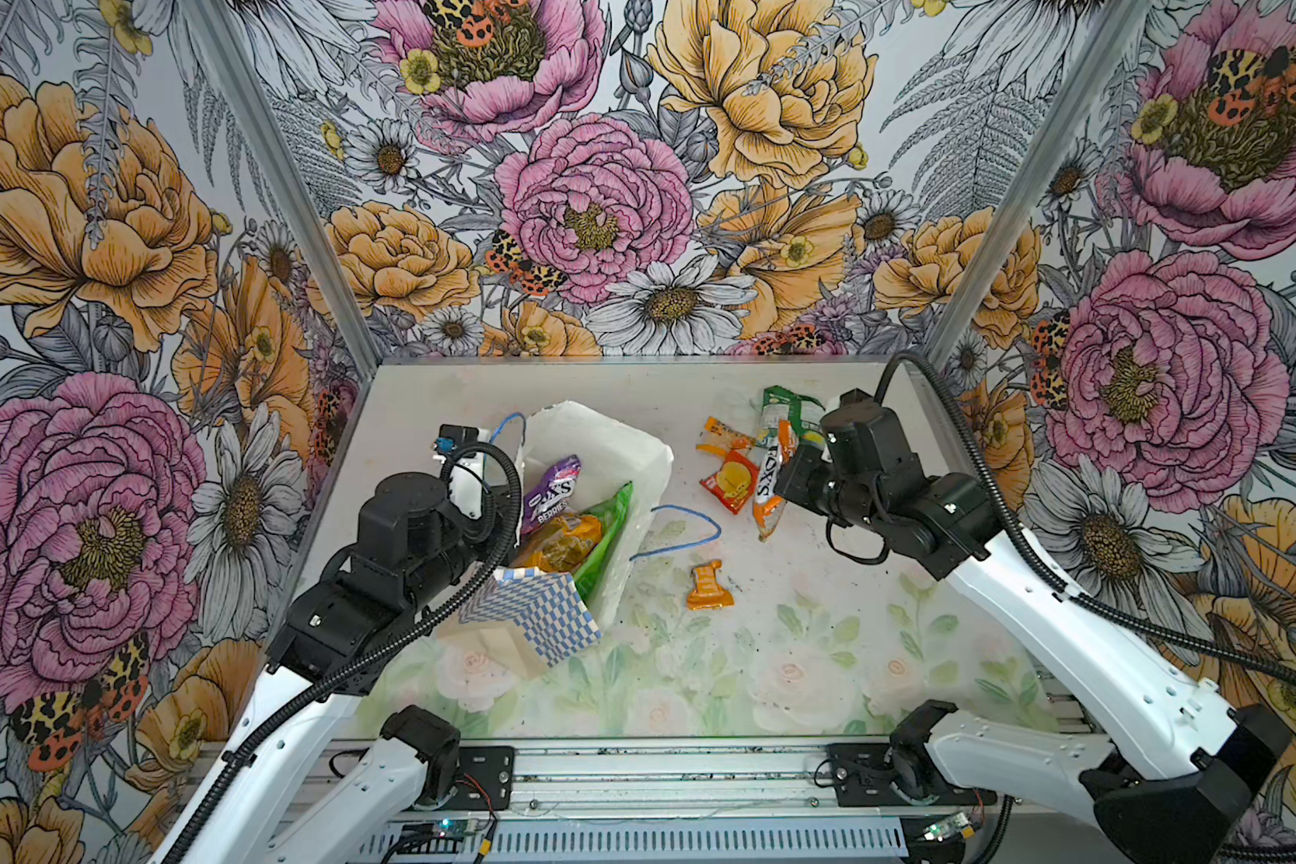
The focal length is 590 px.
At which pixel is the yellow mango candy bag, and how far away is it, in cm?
(568, 539), 83.9 cm
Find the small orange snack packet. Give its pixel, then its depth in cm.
(706, 592), 90.5 cm
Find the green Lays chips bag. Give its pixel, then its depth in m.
(613, 513), 0.841 m
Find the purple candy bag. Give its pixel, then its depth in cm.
(550, 494), 86.8 cm
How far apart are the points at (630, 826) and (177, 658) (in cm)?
59.6
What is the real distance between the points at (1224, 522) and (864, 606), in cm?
42.9
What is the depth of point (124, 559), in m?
0.655
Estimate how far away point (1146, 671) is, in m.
0.418
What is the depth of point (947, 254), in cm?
109.3
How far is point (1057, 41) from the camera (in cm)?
82.6
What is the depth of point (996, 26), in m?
0.813
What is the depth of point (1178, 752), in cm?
39.2
